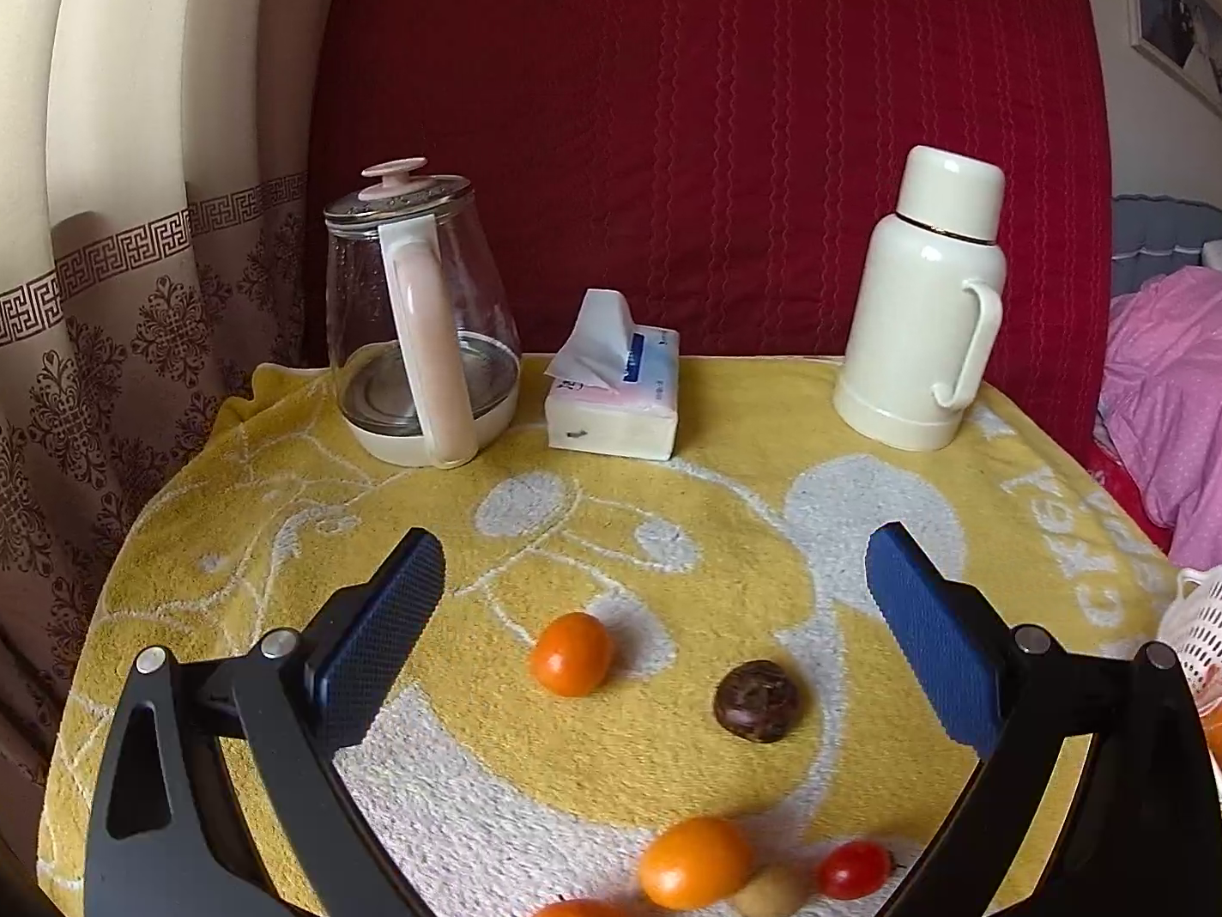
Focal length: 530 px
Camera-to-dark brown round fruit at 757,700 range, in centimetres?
19.8 cm
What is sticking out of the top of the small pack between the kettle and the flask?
A white tissue
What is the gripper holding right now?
Nothing, its jaws are open
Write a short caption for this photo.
Open gripper above a towel-covered table with small fruit
